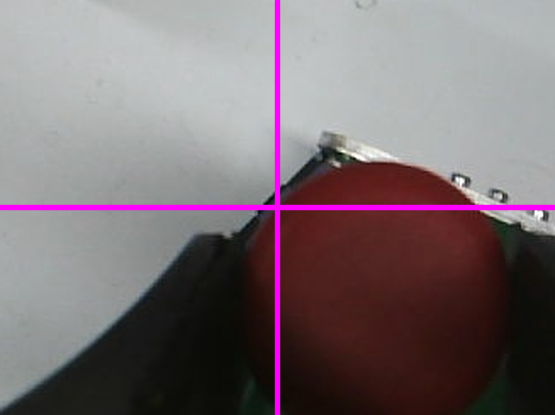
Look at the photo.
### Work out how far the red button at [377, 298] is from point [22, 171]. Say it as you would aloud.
Twenty-two centimetres.

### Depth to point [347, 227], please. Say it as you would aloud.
Eleven centimetres.

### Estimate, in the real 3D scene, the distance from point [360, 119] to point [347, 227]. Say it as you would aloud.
Twenty-one centimetres.

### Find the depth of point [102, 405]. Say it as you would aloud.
Eight centimetres.

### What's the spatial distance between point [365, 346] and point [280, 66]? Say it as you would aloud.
Twenty-two centimetres.

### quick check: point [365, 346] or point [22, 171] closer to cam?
Point [365, 346].

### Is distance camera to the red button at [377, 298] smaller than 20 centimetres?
Yes.

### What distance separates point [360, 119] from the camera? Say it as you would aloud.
Thirty-two centimetres.

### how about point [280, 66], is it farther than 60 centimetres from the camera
No.

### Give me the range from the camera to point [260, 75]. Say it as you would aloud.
Thirty-two centimetres.

